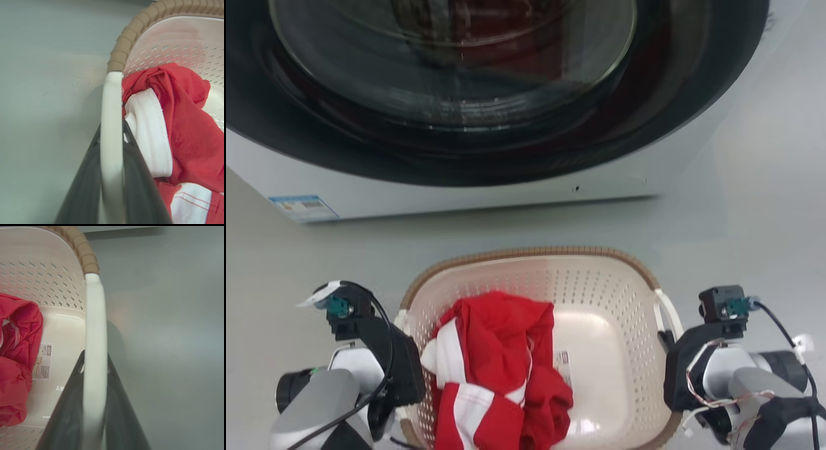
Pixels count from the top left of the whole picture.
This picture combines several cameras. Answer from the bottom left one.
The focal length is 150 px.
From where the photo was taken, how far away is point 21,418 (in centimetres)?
17.3

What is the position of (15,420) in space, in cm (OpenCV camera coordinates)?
(-11.7, 10.0, 17.0)

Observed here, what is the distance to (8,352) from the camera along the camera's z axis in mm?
186

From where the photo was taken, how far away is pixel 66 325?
21.7cm

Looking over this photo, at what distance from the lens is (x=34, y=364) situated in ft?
0.67

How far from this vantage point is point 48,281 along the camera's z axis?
0.17m

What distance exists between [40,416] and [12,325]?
126mm

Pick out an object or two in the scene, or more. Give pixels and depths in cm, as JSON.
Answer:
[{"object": "label", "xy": [43, 361], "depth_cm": 20.8}]

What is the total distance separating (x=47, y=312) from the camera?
0.704 feet

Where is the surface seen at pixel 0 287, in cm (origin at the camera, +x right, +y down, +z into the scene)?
(-13.4, -6.1, 17.8)

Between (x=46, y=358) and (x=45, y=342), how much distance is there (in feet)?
0.08

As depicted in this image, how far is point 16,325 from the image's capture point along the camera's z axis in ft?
0.64

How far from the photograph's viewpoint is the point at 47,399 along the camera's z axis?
0.642 ft
